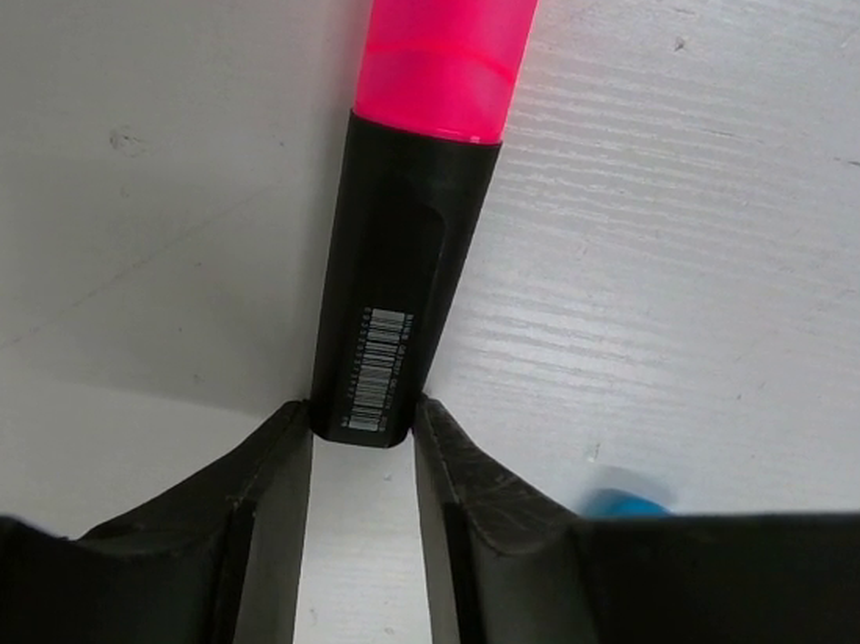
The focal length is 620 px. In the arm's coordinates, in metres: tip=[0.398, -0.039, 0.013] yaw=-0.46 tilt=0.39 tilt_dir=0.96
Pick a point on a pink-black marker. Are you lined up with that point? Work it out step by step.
Pink-black marker: at (450, 24)
Where the gripper would land: (362, 409)
Error right in the picture ~ 0.016 m
Error up in the picture ~ 0.084 m
Picture right, in the arm's axes = (cos(yaw), sin(yaw)) = (cos(-0.46), sin(-0.46)) = (0.896, -0.444)
Picture up, in the arm's axes = (-sin(yaw), cos(yaw)) = (0.444, 0.896)
Move = error right * picture right + error up * picture up = 0.016 * (0.896, -0.444) + 0.084 * (0.444, 0.896) = (0.052, 0.068) m
Goal = tip + move = (0.398, -0.039) + (0.052, 0.068) = (0.450, 0.029) m
Distance to move = sqrt(0.052**2 + 0.068**2) = 0.086 m
Lined up (within 0.02 m)? 0.086 >= 0.02, so no
